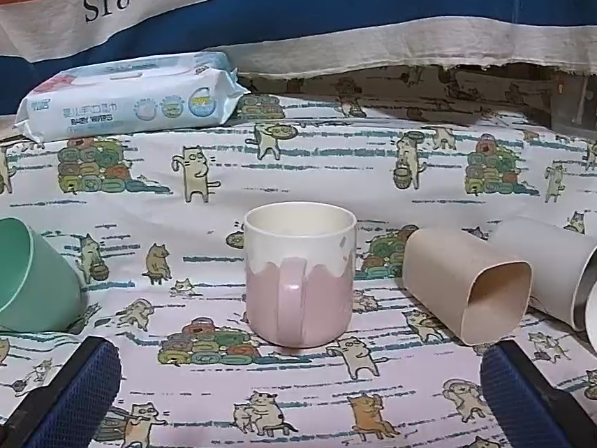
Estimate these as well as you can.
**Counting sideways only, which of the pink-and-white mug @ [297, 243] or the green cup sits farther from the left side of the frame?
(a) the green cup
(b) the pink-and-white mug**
b

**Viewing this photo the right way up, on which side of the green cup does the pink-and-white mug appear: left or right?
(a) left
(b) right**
b

